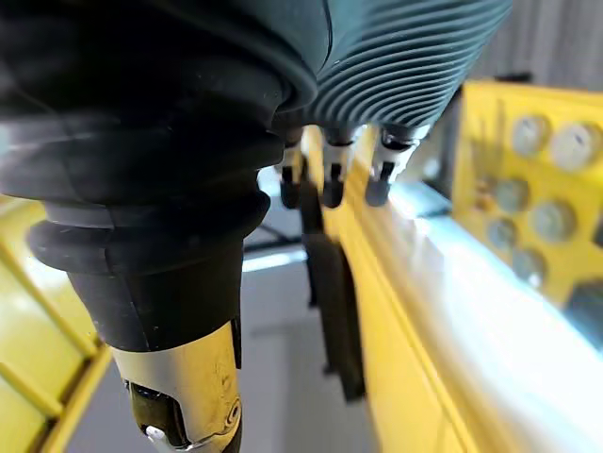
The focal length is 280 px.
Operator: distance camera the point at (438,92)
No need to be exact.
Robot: around 4 inches
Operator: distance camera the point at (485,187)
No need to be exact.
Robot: around 30 inches
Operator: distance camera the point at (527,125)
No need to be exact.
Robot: around 23 inches
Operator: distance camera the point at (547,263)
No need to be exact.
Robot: around 23 inches
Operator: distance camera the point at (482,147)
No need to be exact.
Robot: around 29 inches
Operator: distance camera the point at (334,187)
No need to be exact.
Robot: around 7 inches
